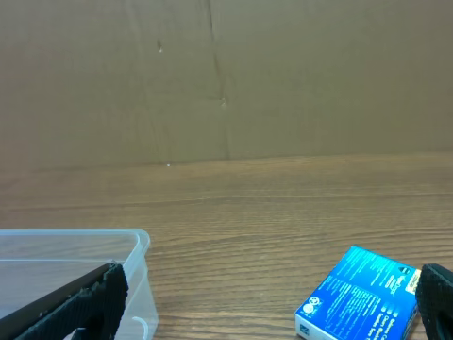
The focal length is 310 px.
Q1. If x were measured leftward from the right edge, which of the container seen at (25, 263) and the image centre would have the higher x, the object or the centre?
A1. The object.

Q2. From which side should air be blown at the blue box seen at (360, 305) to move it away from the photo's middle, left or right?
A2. Left.

